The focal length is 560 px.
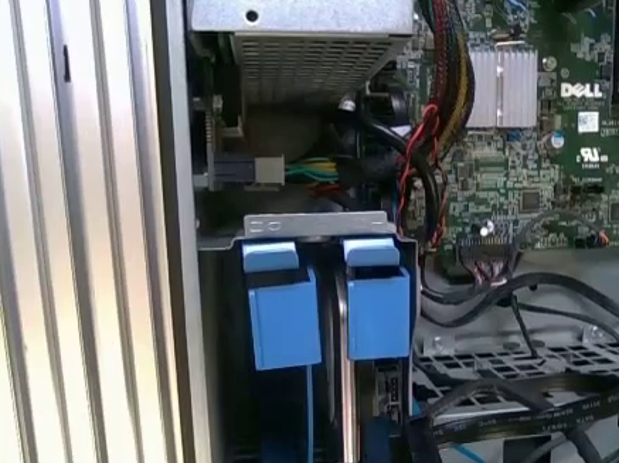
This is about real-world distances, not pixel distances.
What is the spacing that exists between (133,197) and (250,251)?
0.552ft

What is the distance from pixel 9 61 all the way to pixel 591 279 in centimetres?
35.4

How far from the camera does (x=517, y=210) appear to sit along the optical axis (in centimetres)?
32.0

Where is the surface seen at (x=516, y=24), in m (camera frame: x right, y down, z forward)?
(0.115, -0.115, 0.311)

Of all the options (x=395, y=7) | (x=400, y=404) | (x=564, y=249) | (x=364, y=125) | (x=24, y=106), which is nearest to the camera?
(x=395, y=7)

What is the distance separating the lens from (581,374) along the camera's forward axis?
27.2cm

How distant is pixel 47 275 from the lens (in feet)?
1.02

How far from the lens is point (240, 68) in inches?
7.83

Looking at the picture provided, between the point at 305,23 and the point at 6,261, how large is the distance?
0.756 ft

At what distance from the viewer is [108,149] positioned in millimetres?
312

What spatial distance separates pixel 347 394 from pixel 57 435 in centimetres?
21.1

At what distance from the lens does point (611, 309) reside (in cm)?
33.1

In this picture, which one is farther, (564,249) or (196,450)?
(564,249)

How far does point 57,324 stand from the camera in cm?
31.3

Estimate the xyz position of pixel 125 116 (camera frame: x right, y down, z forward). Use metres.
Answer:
(-0.098, -0.061, 0.313)

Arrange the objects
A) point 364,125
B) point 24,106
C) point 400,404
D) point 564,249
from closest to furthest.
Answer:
point 400,404 → point 364,125 → point 24,106 → point 564,249

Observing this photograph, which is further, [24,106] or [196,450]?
[24,106]

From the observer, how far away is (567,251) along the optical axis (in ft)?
1.10

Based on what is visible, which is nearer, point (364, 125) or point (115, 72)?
point (364, 125)

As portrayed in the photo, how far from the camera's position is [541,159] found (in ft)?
1.05

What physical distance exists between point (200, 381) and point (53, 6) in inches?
9.31

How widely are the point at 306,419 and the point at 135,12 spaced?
23.1cm

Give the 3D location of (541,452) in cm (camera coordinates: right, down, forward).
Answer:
(10.6, 10.1, 24.4)
